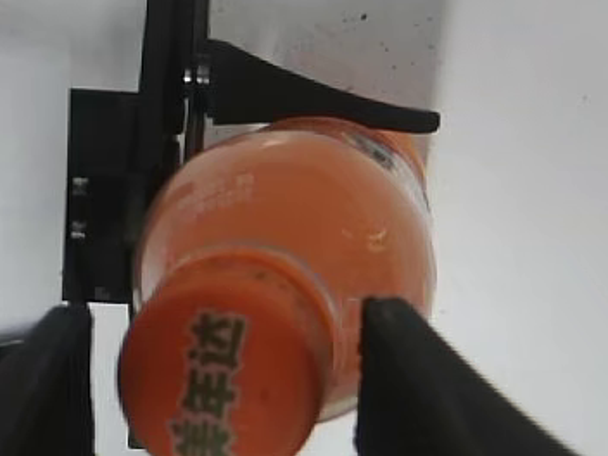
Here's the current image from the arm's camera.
Estimate how far from the lens the cap @ (223, 380) is. Reply in plain English.
The distance between the lens and the cap @ (223, 380) is 4.3 in.
